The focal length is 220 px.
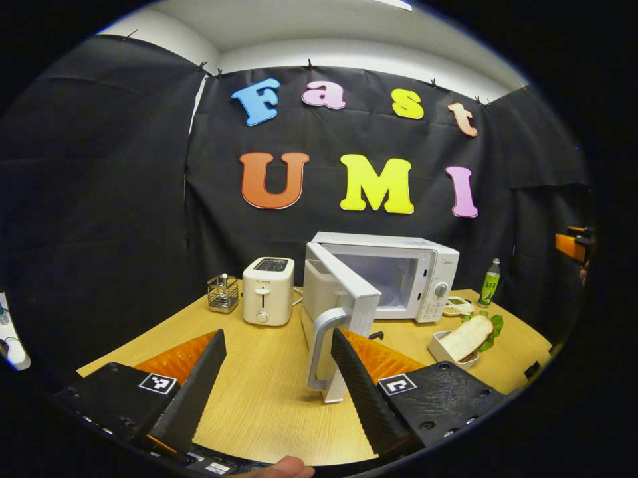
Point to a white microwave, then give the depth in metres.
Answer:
[421,266], 0.479 metres

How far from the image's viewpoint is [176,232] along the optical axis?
2.428 ft

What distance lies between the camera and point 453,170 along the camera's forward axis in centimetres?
84.7

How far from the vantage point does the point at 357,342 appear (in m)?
0.128

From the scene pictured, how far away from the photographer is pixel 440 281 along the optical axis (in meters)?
0.472

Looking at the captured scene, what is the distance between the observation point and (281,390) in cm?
25.6

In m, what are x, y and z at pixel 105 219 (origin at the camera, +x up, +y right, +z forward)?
(0.080, -0.692, 0.428)

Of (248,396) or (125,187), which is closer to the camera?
(248,396)

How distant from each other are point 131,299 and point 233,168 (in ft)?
2.446

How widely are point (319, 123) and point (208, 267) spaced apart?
0.891 meters

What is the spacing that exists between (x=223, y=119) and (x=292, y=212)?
617 mm

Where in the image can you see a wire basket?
[222, 293]

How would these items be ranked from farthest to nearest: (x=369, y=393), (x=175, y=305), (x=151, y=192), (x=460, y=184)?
1. (x=460, y=184)
2. (x=175, y=305)
3. (x=151, y=192)
4. (x=369, y=393)

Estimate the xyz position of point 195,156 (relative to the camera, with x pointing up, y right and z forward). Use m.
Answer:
(0.432, -0.538, 0.771)

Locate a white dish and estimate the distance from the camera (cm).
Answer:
[444,347], 31.6 cm

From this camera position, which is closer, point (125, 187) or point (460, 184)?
point (125, 187)

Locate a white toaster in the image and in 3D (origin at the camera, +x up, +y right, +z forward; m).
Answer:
[267, 291], at (-0.131, -0.111, 0.444)

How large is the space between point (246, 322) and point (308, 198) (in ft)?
1.952

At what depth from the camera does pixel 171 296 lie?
2.319 feet

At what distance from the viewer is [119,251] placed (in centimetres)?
49.0

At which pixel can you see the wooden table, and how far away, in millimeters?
(262,398), 229 millimeters

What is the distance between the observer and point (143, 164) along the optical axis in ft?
1.792
